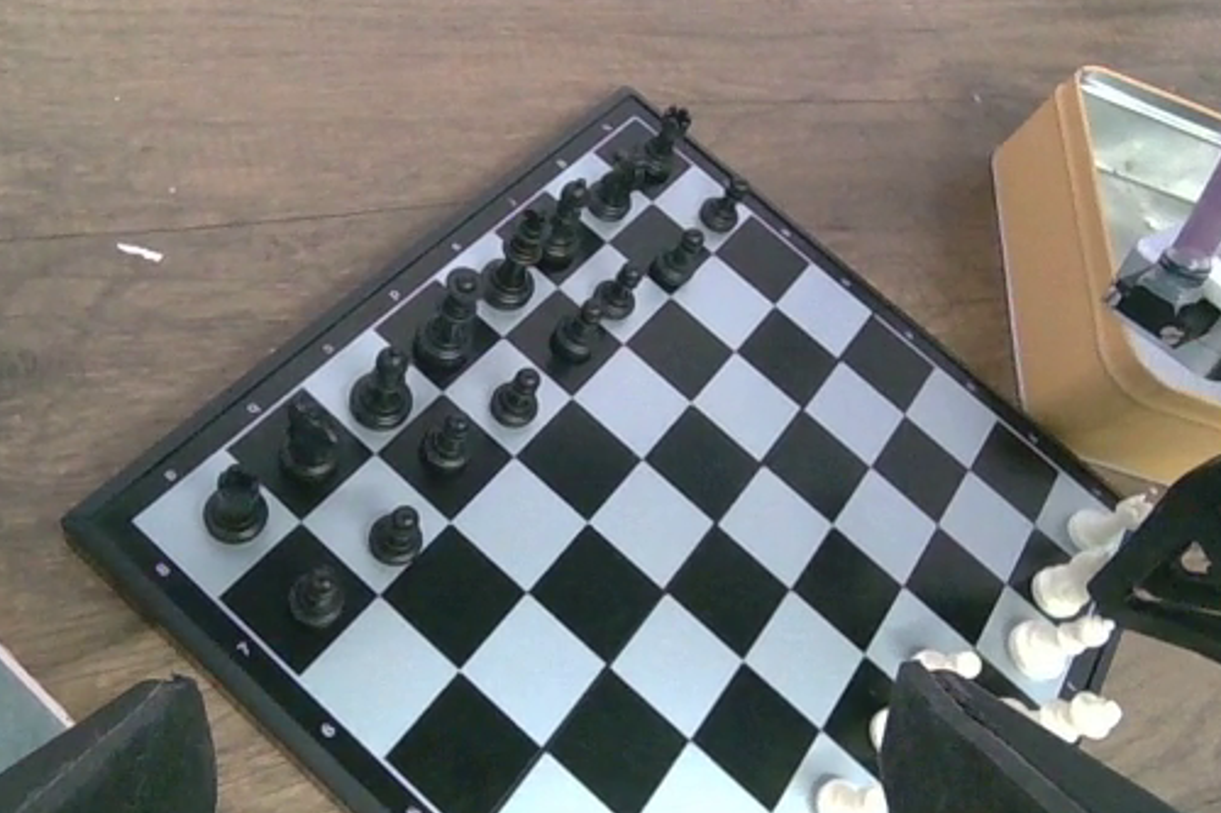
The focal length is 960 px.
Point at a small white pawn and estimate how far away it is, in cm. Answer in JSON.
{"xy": [1041, 645], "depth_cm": 32.2}
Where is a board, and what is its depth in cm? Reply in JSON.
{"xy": [587, 711], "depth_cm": 27.8}
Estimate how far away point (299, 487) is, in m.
0.285
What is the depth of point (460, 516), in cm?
29.5
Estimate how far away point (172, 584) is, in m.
0.262
